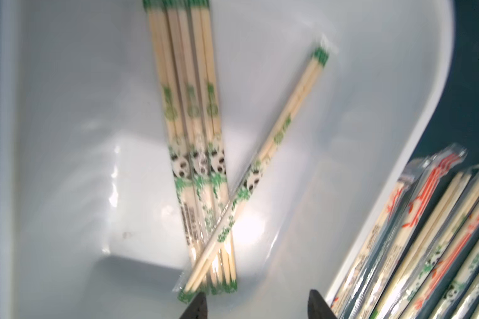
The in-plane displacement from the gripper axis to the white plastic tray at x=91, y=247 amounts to 12.4 centimeters left and 3.0 centimeters down.
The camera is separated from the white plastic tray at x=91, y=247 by 15.5 centimeters.
